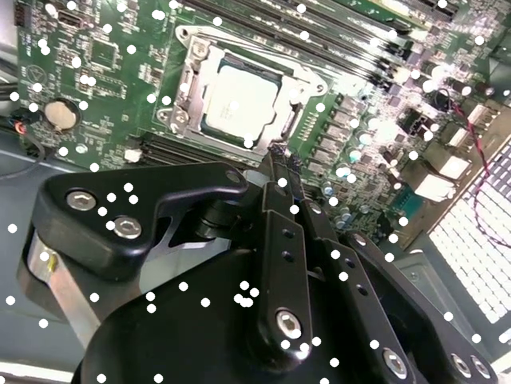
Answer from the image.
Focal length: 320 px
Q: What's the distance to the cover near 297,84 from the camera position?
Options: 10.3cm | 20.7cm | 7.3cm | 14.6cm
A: 20.7cm
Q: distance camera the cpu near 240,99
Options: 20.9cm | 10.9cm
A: 20.9cm
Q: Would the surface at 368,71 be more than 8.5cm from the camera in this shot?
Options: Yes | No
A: Yes
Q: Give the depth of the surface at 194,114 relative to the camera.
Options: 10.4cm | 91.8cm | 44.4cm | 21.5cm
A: 21.5cm
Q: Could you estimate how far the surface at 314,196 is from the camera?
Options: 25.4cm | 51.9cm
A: 25.4cm
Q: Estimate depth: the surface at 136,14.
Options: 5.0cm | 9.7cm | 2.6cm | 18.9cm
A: 18.9cm
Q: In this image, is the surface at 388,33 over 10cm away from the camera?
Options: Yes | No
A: Yes
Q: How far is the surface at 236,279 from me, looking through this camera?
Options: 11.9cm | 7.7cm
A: 7.7cm
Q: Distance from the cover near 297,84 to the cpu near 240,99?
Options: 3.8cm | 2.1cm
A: 3.8cm
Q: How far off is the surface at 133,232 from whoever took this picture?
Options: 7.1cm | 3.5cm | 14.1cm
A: 7.1cm
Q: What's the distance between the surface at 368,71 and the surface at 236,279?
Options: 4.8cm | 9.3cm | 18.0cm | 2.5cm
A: 18.0cm
